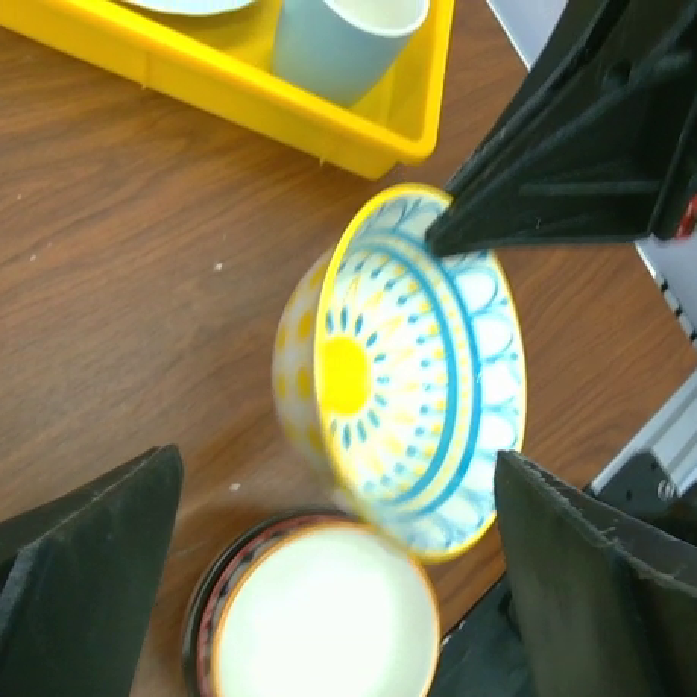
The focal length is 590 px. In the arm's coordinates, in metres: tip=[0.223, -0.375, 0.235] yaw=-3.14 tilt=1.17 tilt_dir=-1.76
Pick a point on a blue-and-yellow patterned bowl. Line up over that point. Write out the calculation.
Blue-and-yellow patterned bowl: pixel (400, 380)
Spot straight below the gripper: (323, 470)
Offset right in the image ≈ 0.055 m
Offset up in the image ≈ 0.046 m
Image right, in the arm's axes = (cos(yaw), sin(yaw)) = (cos(-3.14), sin(-3.14)) = (-1.000, -0.002)
Image up, in the arm's axes = (-sin(yaw), cos(yaw)) = (0.002, -1.000)
Move = offset right × image right + offset up × image up = 0.055 × (-1.000, -0.002) + 0.046 × (0.002, -1.000) = (-0.055, -0.046) m
Target = tip + move = (0.223, -0.375) + (-0.055, -0.046) = (0.168, -0.421) m
Length of the move = √((-0.055)² + (-0.046)²) = 0.072 m
Already lined up (within 0.02 m)? 0.072 ≥ 0.02, so no
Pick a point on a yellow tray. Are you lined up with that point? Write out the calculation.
Yellow tray: pixel (208, 61)
Spot straight below the gripper: (323, 470)
Offset right in the image ≈ -0.024 m
Offset up in the image ≈ 0.249 m
Image right, in the arm's axes = (cos(yaw), sin(yaw)) = (cos(-3.14), sin(-3.14)) = (-1.000, -0.002)
Image up, in the arm's axes = (-sin(yaw), cos(yaw)) = (0.002, -1.000)
Move = offset right × image right + offset up × image up = -0.024 × (-1.000, -0.002) + 0.249 × (0.002, -1.000) = (0.024, -0.249) m
Target = tip + move = (0.223, -0.375) + (0.024, -0.249) = (0.247, -0.624) m
Length of the move = √(0.024² + (-0.249)²) = 0.250 m
Lined up (within 0.02 m)? 0.250 ≥ 0.02, so no
